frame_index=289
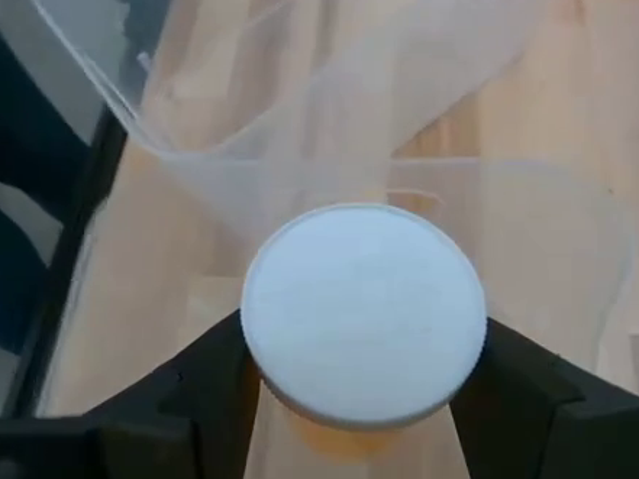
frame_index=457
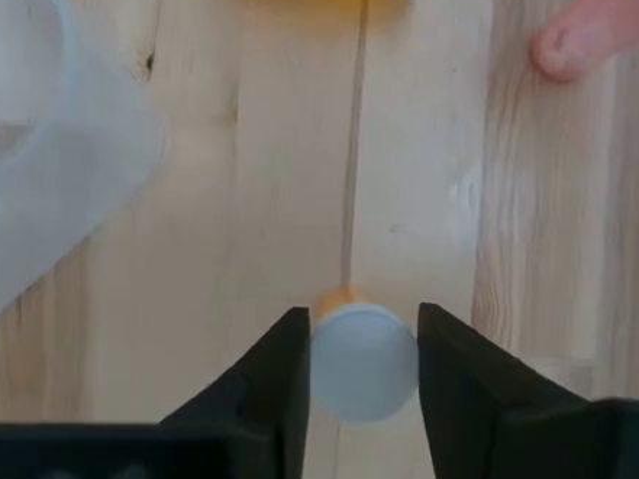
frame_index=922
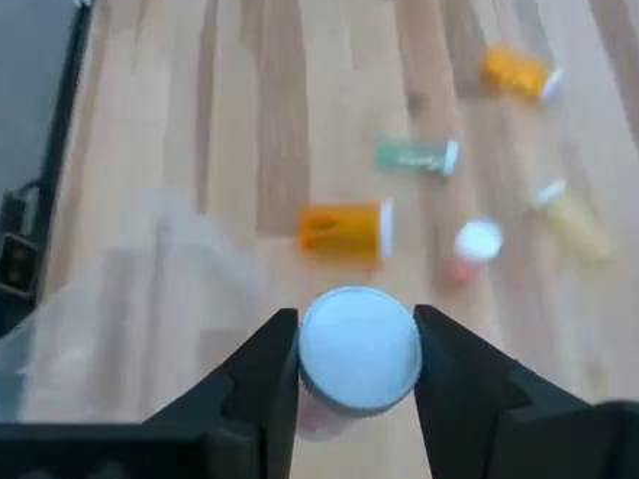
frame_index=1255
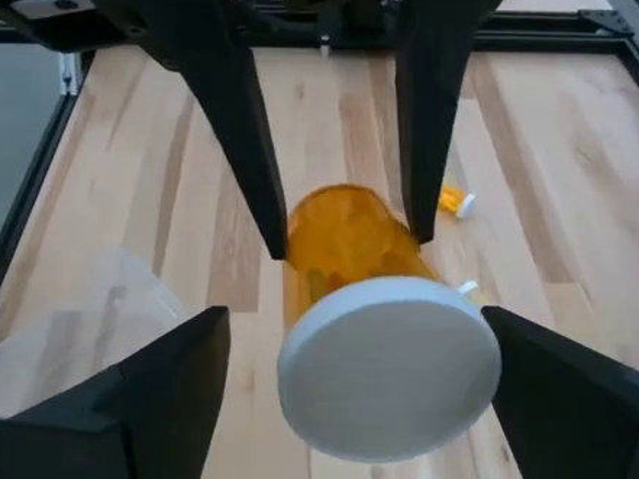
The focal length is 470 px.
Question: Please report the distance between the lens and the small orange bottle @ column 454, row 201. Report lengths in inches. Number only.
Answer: 19.2

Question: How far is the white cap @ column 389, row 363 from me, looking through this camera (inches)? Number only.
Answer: 3.7

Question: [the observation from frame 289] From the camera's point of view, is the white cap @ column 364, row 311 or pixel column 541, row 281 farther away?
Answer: pixel column 541, row 281

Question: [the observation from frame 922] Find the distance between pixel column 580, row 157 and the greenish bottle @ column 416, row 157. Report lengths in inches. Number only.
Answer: 5.1

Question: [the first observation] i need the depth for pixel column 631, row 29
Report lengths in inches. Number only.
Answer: 8.8

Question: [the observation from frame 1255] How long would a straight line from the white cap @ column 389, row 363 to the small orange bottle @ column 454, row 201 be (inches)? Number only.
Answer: 16.4

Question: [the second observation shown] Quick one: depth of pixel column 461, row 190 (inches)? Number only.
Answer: 6.7

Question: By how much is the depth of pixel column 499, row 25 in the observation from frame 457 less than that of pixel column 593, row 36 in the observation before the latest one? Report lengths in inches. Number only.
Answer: 10.1

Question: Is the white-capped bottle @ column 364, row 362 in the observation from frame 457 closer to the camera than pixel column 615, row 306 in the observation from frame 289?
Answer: Yes

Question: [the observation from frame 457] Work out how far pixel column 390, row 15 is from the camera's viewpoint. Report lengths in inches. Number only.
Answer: 6.7

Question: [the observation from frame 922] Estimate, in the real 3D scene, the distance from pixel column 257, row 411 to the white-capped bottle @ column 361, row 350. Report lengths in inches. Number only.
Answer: 1.4

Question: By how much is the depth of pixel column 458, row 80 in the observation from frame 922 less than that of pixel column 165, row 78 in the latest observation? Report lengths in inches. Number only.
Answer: 7.1

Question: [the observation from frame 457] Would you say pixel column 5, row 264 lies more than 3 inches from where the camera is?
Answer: Yes

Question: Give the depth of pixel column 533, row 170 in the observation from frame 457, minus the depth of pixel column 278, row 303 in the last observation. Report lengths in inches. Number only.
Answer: -9.9

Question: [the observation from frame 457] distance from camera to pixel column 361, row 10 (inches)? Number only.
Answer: 6.7

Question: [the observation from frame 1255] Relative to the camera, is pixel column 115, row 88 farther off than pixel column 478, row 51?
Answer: No

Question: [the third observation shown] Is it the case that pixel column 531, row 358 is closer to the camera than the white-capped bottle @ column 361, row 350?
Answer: No

